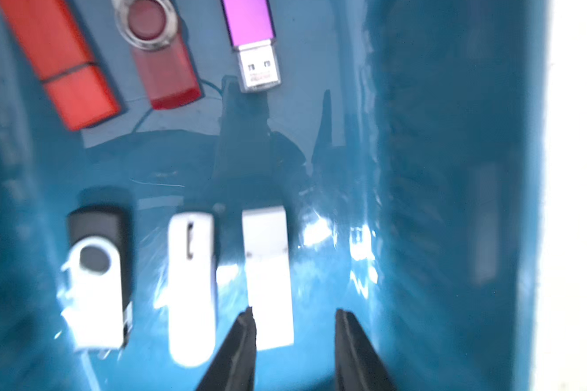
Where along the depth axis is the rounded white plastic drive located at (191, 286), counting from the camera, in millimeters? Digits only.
115
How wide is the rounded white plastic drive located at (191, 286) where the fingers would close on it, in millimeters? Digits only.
19
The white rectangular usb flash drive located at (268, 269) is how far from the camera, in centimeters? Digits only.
12.0
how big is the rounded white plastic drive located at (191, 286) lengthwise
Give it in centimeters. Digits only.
6.0
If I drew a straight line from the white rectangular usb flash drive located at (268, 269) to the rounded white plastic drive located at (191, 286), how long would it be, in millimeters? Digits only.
30
